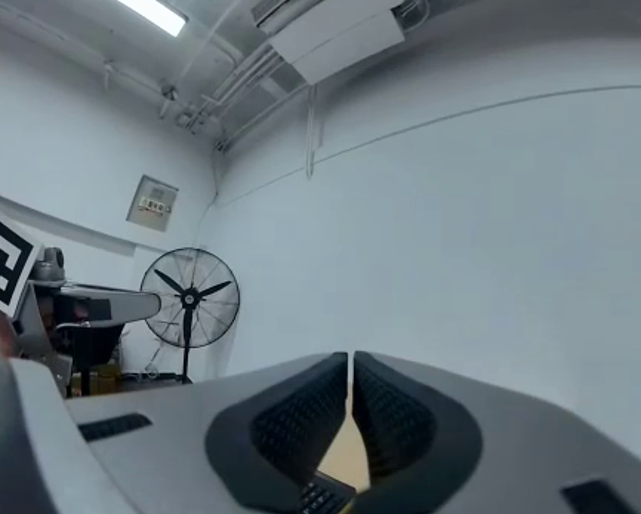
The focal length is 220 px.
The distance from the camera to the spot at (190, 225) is 2486 millimeters.
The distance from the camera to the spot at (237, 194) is 2272 millimeters.
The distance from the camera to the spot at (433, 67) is 1067 millimeters.
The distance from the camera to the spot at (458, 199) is 844 millimeters.
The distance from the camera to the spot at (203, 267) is 1705 millimeters.
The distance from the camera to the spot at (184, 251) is 1630 millimeters.
